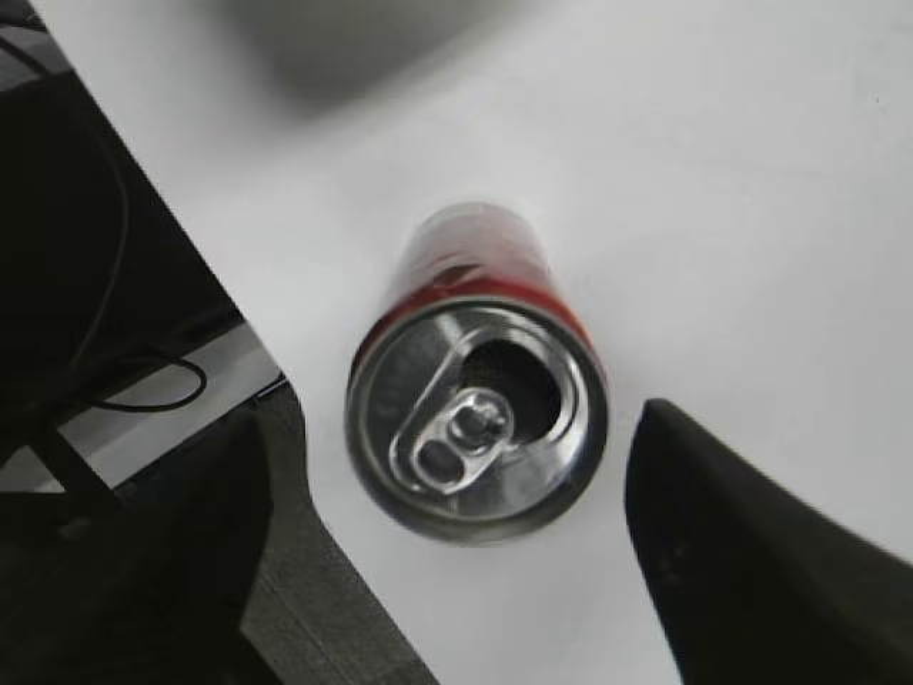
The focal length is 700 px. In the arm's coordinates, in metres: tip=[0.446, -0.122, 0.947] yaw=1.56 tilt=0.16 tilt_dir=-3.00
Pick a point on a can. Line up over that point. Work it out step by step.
Can: pixel (477, 398)
Spot straight below the gripper: (453, 414)
Error right in the image ~ 0.005 m
Error up in the image ~ 0.003 m
Image right, in the arm's axes = (cos(yaw), sin(yaw)) = (cos(1.56), sin(1.56)) = (0.011, 1.000)
Image up, in the arm's axes = (-sin(yaw), cos(yaw)) = (-1.000, 0.011)
Move = error right * image right + error up * image up = 0.005 * (0.011, 1.000) + 0.003 * (-1.000, 0.011) = (-0.003, 0.005) m
New position = tip + move = (0.446, -0.122) + (-0.003, 0.005) = (0.443, -0.117) m
Distance to move = sqrt((-0.003)**2 + 0.005**2) = 0.006 m
Lined up before the move (within 0.02 m)? 0.006 < 0.02, so yes
